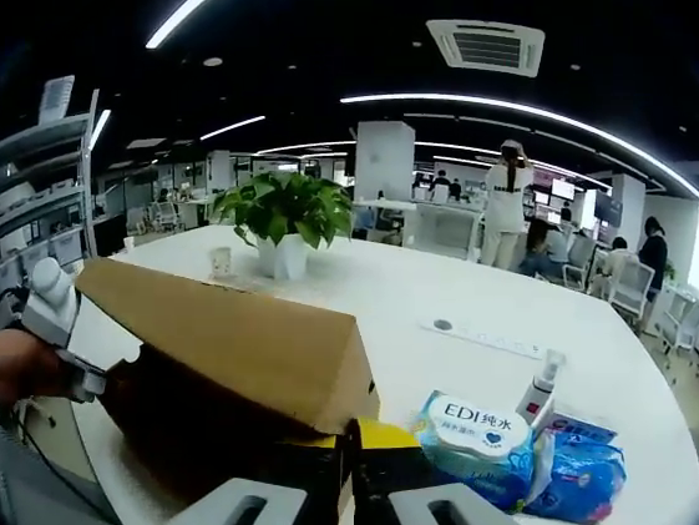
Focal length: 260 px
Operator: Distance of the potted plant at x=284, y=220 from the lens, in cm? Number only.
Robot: 60.0
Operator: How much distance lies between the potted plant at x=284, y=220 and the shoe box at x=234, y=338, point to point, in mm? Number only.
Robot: 536
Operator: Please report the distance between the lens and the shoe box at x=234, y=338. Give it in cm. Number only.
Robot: 9.1
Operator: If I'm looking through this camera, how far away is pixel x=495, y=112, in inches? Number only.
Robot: 152.0
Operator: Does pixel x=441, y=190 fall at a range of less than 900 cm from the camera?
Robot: Yes.
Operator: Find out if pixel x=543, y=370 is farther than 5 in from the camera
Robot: Yes.
